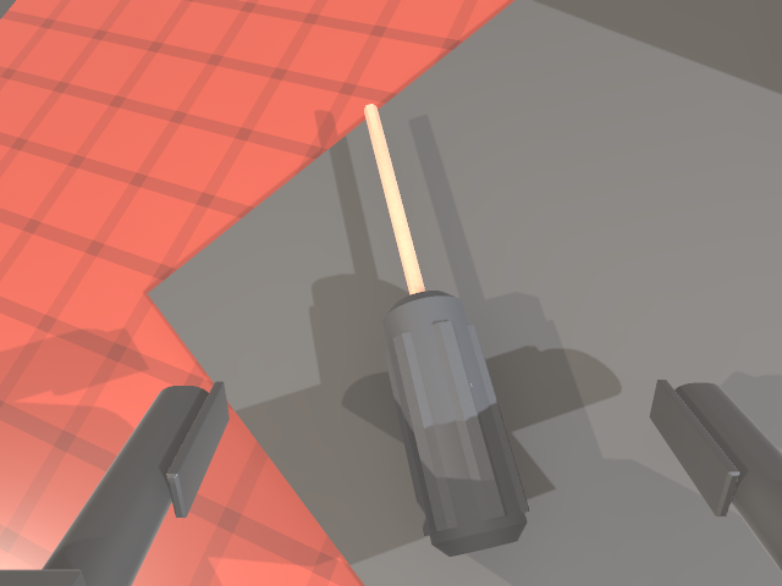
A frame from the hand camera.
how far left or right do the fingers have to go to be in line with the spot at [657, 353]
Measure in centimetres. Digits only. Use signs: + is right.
5.5
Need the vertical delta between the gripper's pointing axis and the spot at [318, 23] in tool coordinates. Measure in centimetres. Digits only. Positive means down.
-7.5
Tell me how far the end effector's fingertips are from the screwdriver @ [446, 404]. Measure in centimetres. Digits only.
0.2
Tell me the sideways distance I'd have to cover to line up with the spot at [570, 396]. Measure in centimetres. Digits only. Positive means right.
3.3
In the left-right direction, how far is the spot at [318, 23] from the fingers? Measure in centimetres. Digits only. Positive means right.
-3.8
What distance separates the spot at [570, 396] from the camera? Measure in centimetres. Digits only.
13.8
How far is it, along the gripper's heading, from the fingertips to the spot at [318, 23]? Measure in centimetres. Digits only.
12.5
